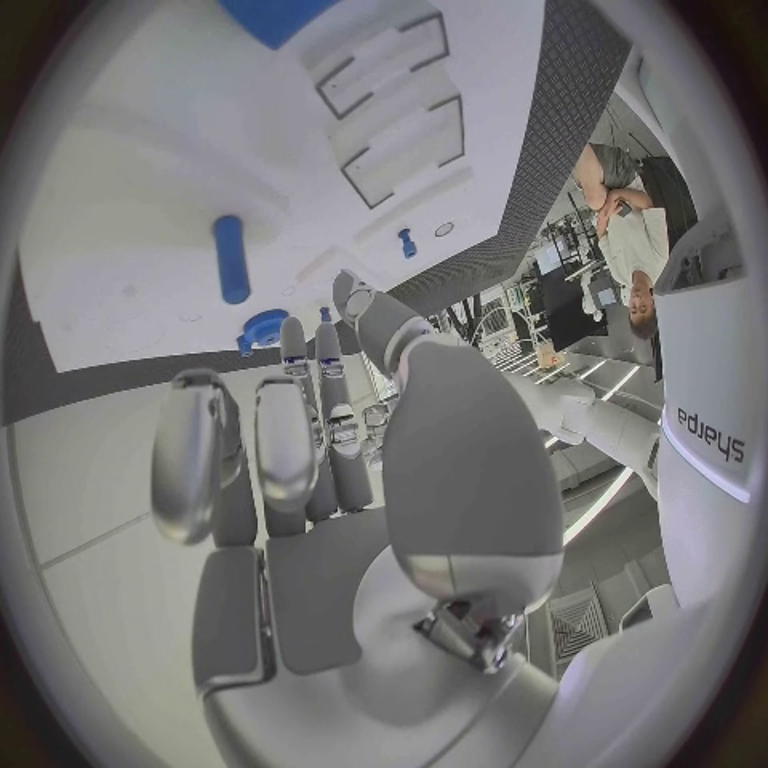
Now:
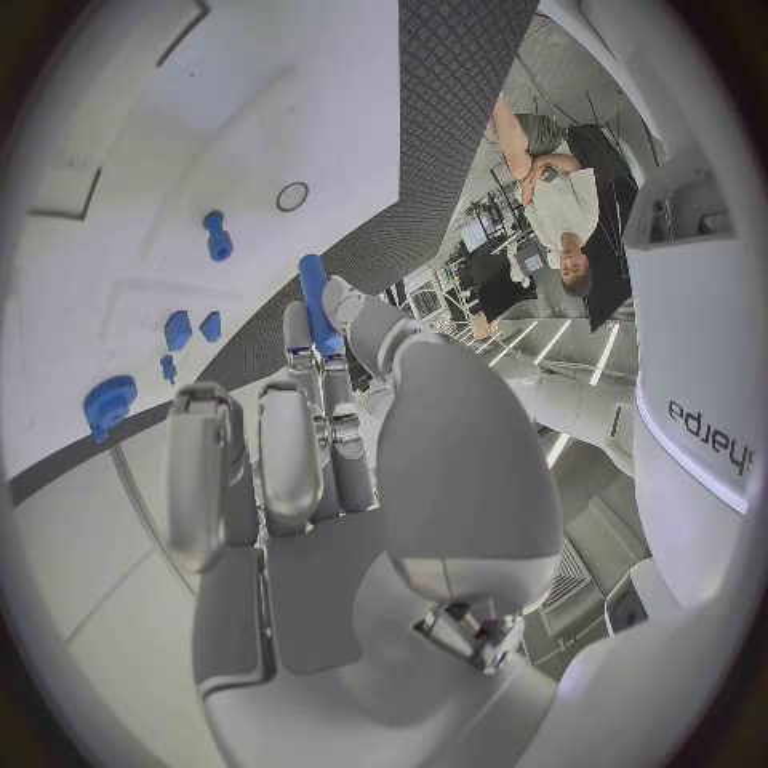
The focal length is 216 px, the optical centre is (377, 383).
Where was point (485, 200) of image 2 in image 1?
[561, 223]
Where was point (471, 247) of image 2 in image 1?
[544, 269]
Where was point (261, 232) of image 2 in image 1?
[418, 245]
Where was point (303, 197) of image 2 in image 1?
[449, 230]
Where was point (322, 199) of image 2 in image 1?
[456, 233]
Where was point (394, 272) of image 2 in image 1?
[474, 285]
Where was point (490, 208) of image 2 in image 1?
[566, 232]
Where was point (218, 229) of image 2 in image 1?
[408, 240]
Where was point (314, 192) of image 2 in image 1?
[454, 229]
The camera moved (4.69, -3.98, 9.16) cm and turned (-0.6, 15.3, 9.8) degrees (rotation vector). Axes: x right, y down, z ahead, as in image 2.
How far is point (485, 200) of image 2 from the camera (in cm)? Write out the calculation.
Same point in image 1: (561, 223)
Lens distortion: too large to triangulate
Estimated depth ≈ 195.7 cm
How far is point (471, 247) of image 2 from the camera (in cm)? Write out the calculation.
Same point in image 1: (544, 269)
Lens distortion: too large to triangulate
Estimated depth ≈ 206.9 cm
